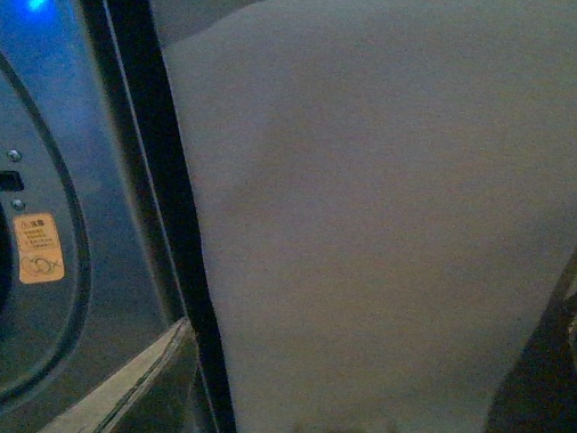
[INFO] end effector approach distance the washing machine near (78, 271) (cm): 21.7
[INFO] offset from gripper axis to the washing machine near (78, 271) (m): left: 0.215 / down: 0.145
